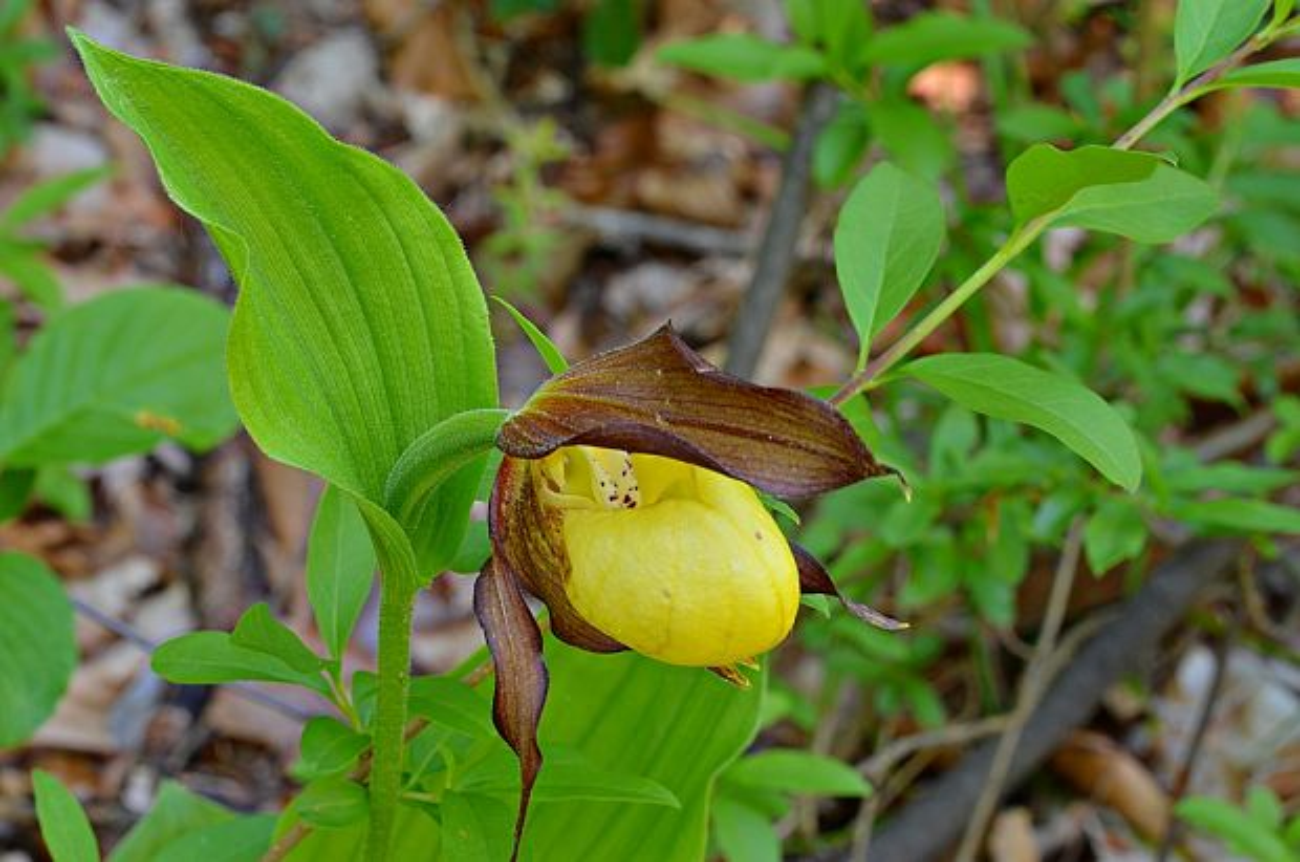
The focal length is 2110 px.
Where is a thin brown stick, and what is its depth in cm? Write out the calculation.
Location: (778, 235)
Opposite edges: (739, 374), (825, 84)
Span in pixels = sqrt((825 - 739)**2 + (374 - 84)**2) = 302 px
Physical span ~ 9.2 cm
Distance = focal length * physical span / span in pixels = 2110 * 9.2 / 302 = 64.3 cm
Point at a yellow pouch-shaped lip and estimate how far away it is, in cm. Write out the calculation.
Location: (674, 558)
Opposite edges: (544, 468), (787, 634)
Span in pixels = sqrt((787 - 544)**2 + (634 - 468)**2) = 294 px
Physical span ~ 4.5 cm
Distance = focal length * physical span / span in pixels = 2110 * 4.5 / 294 = 32.3 cm
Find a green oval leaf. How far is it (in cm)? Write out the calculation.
Location: (319, 288)
Opposite edges: (84, 36), (466, 519)
Span in pixels = sqrt((466 - 84)**2 + (519 - 36)**2) = 616 px
Physical span ~ 9.9 cm
Distance = focal length * physical span / span in pixels = 2110 * 9.9 / 616 = 33.9 cm
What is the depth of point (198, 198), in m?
0.329
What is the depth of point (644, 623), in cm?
32.3
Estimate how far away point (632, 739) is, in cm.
40.9
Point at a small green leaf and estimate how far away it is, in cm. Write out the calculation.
Location: (1038, 407)
Opposite edges: (919, 359), (1141, 462)
Span in pixels = sqrt((1141 - 919)**2 + (462 - 359)**2) = 245 px
Physical span ~ 4.1 cm
Distance = focal length * physical span / span in pixels = 2110 * 4.1 / 245 = 35.3 cm
